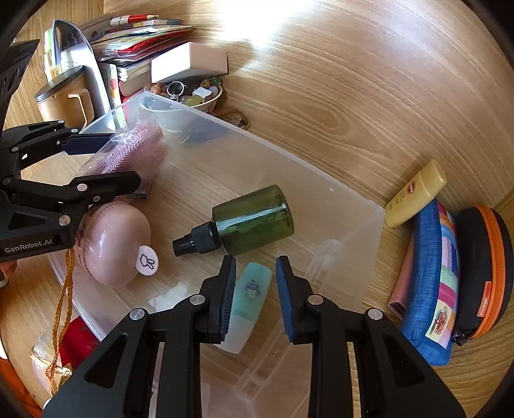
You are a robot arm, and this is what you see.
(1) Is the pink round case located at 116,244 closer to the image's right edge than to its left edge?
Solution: No
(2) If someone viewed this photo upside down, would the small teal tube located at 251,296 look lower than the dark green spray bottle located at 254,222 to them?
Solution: No
